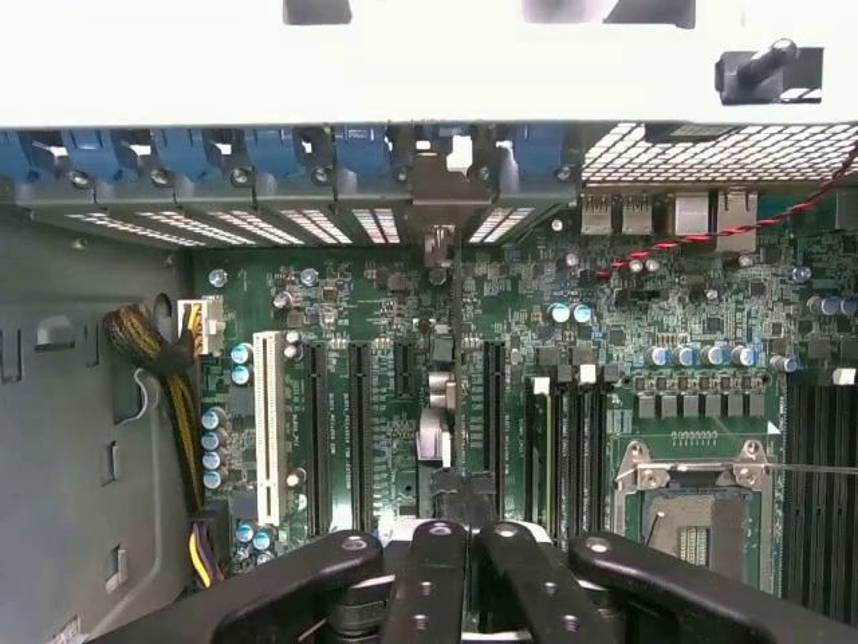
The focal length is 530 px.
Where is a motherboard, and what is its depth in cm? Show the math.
Position in the image: (618, 403)
Endpoints: (202, 383), (787, 405)
Size in the image = sqrt((787 - 202)^2 + (405 - 383)^2) = 585 px
True size ≈ 27.7 cm
Depth = focal length * true size / size in the image = 530 * 27.7 / 585 = 25.1 cm
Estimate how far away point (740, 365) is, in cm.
24.9
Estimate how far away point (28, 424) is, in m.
0.149
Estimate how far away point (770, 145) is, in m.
0.154
